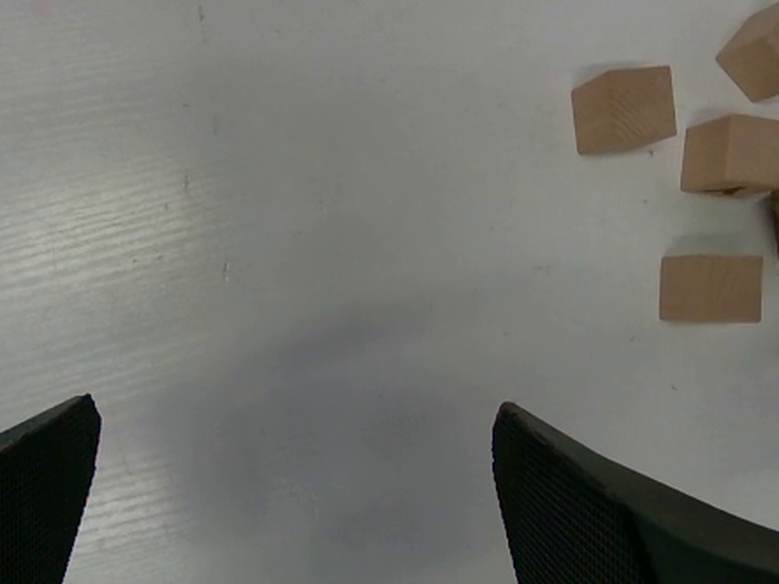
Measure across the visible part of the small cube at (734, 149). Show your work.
Physical size ≈ 3.5 cm
Endpoints: (732, 195), (737, 116)
Size in pixels = √((737 - 732)² + (195 - 116)²) = 79 px
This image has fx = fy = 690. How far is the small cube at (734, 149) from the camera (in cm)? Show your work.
Distance = focal length × physical size / size in pixels = 690 × 3.5 / 79 = 30.6 cm
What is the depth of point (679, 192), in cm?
32.5
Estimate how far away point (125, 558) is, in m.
0.292
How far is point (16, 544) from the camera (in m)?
0.112
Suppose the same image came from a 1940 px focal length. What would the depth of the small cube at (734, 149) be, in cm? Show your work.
Distance = focal length × physical size / size in pixels = 1940 × 3.5 / 79 = 85.9 cm
